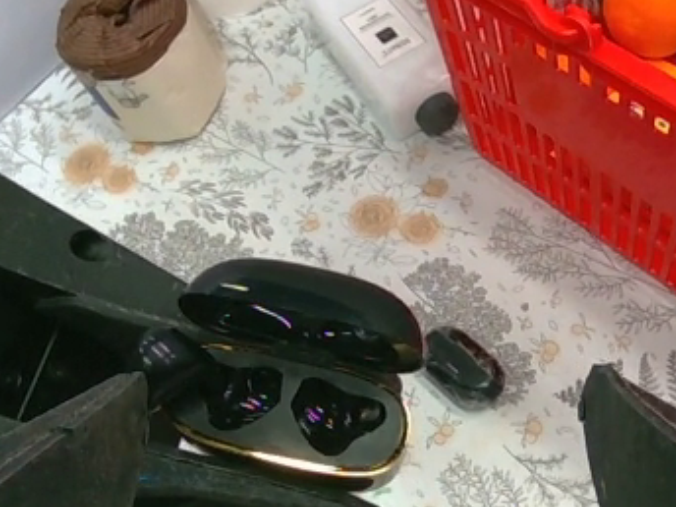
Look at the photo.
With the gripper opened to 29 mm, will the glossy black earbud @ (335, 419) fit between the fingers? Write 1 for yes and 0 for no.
1
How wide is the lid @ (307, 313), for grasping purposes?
20 mm
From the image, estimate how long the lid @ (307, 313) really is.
50 mm
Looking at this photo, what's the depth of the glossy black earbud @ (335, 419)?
164 mm
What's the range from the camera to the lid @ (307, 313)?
157 mm
